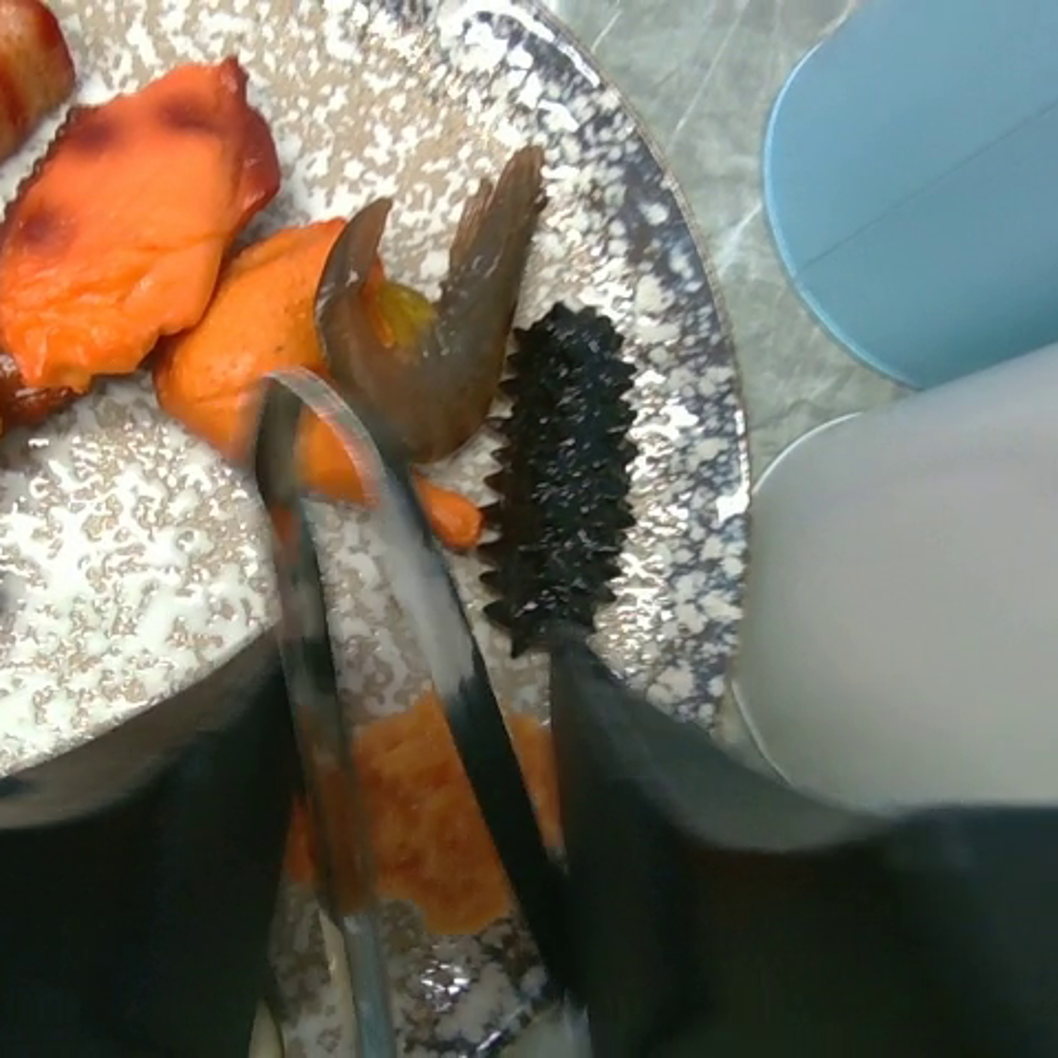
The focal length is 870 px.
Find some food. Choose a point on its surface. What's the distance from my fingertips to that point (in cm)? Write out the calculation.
Where the fingertips would meet: pixel (429, 637), depth ≈ 14.9 cm
Food: pixel (111, 241), depth ≈ 14.5 cm
Forward = object depth - fingertip depth = 14.5 - 14.9 = -0.4 cm
Right of the fingertips ≈ -5.4 cm
Down from the fingertips ≈ -6.7 cm
Distance = sqrt(forward^2 + right^2 + down^2) = sqrt((-0.4)^2 + (-5.4)^2 + (-6.7)^2) = 8.6 cm
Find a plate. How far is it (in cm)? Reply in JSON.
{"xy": [111, 530], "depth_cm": 16.7}
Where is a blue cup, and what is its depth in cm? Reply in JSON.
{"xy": [968, 155], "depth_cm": 16.6}
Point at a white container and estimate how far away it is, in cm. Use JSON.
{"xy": [959, 627], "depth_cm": 13.7}
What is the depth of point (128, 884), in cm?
6.8
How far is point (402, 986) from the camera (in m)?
0.166
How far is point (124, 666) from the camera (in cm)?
16.5
